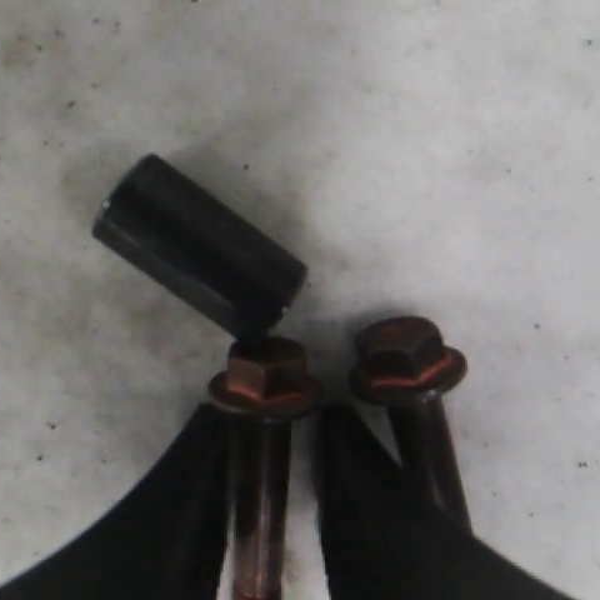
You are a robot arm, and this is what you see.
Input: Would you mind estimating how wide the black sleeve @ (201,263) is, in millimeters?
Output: 17
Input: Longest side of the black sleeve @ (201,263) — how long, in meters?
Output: 0.034
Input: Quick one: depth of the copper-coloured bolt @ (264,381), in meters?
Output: 0.104
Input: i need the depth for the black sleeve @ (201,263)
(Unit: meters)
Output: 0.101
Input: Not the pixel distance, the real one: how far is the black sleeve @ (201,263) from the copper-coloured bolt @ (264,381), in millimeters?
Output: 23
